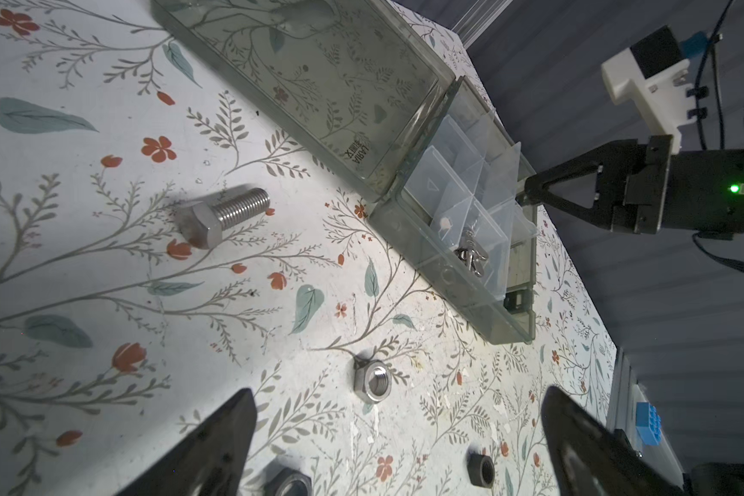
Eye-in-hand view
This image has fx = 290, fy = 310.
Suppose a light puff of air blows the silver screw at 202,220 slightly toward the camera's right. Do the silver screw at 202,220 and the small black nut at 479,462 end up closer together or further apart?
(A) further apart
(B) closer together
B

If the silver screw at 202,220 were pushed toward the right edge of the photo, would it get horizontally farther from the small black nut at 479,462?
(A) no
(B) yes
A

